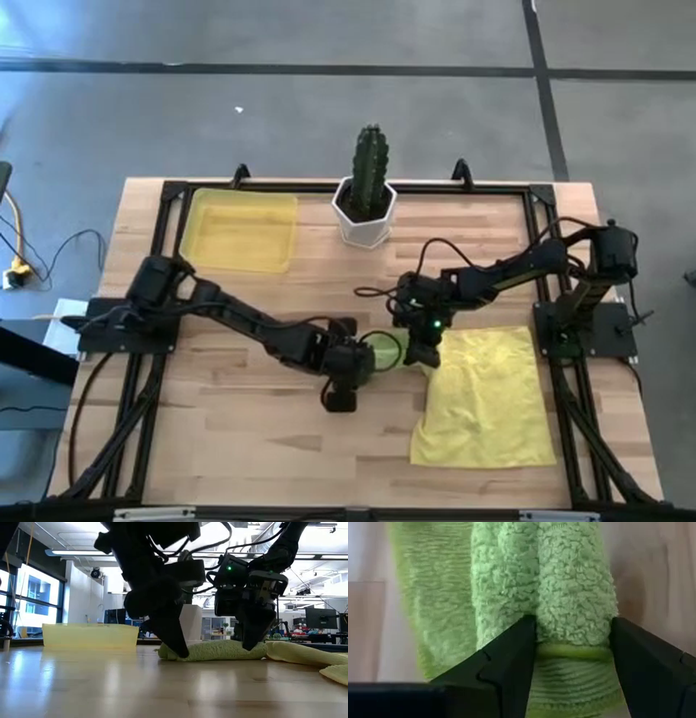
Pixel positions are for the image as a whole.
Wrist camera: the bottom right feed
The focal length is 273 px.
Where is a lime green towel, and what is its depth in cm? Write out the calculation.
Position in the image: (534, 555)
Endpoints: (403, 596), (605, 559)
Size in pixels = √((605 - 403)² + (596 - 559)²) = 205 px
True size ≈ 8.1 cm
Distance = focal length · true size / size in pixels = 273 · 8.1 / 205 = 10.8 cm
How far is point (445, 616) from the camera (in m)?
0.109
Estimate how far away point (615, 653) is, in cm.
9.9
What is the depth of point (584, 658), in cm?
9.5
